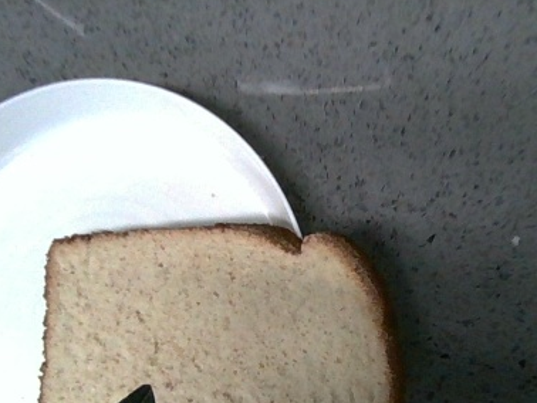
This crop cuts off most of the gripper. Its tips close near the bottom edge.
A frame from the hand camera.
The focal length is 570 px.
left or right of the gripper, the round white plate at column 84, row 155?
Left.
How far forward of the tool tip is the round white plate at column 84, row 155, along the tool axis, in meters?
0.144 meters.
